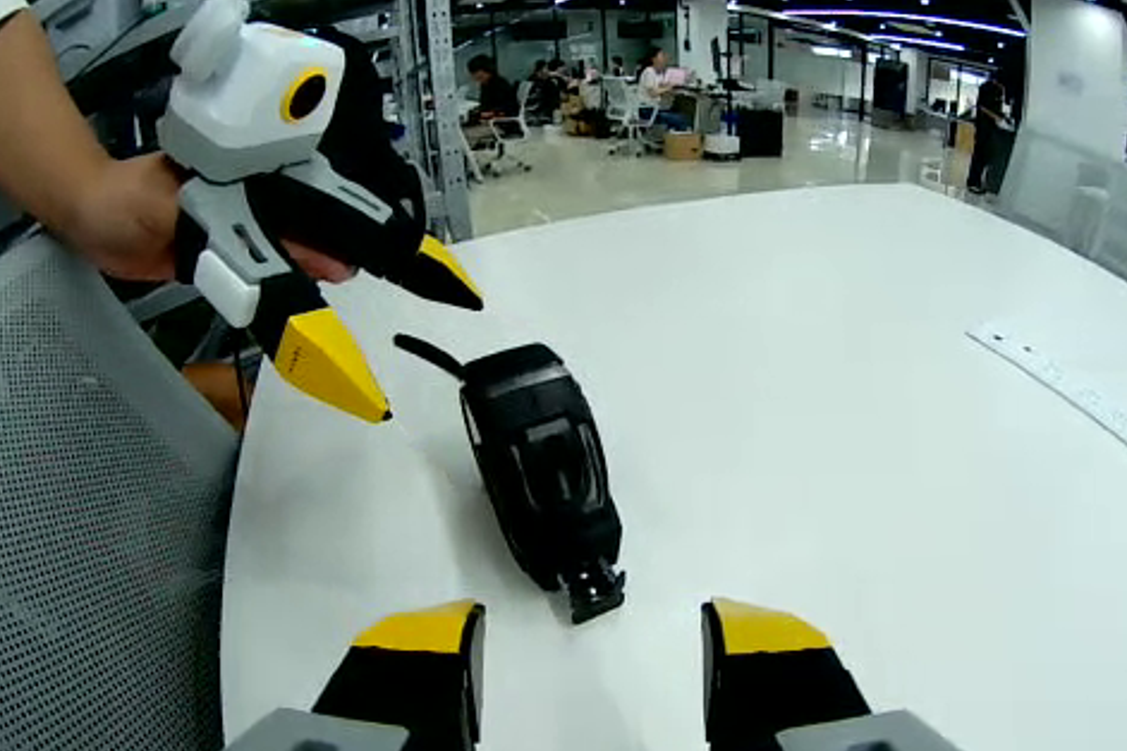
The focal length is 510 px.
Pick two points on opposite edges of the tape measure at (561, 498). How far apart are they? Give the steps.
Physical size: about 11.7 cm
Endpoints: (483, 357), (620, 604)
Size in the image = sqrt((620 - 483)^2 + (604 - 357)^2) = 282 px
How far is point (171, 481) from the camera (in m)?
0.223
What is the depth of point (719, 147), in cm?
424.2
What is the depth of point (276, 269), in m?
0.170
